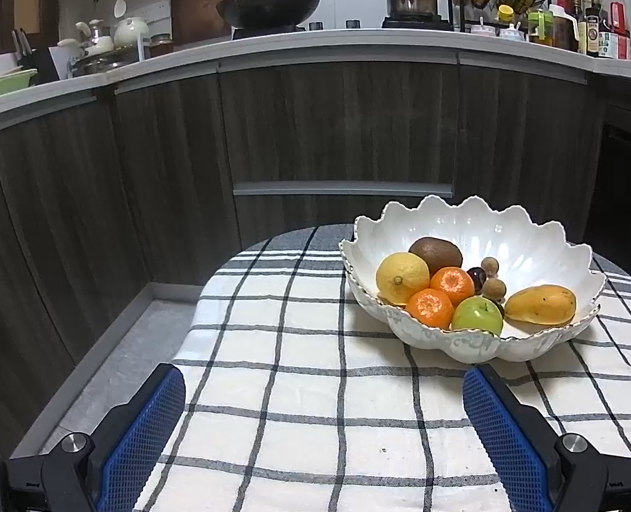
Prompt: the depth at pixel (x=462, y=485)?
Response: 200 millimetres.

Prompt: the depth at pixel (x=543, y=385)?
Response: 268 millimetres.

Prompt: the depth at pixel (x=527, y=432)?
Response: 66 millimetres.

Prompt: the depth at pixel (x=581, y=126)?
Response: 724 millimetres.

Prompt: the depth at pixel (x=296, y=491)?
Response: 210 millimetres.

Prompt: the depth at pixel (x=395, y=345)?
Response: 335 millimetres.

